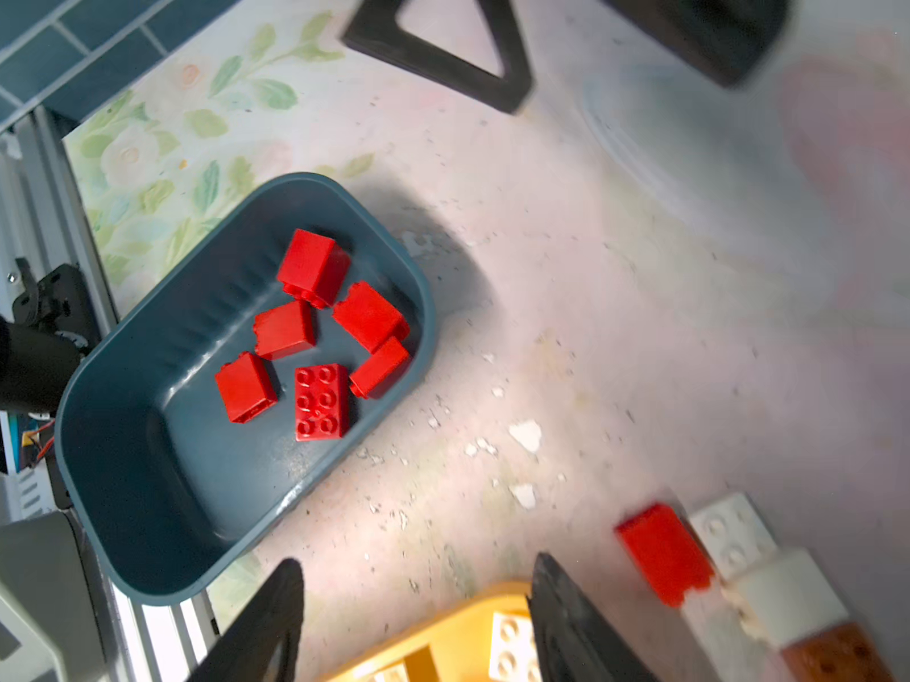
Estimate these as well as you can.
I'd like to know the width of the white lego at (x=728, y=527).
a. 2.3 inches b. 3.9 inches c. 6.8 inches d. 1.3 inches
d
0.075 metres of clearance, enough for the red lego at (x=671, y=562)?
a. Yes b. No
a
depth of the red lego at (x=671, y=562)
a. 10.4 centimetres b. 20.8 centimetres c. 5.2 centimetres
b
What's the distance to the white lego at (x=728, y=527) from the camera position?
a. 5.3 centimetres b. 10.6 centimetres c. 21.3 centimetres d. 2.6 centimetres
c
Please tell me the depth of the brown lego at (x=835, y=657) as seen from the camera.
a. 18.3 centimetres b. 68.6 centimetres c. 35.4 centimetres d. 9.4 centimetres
a
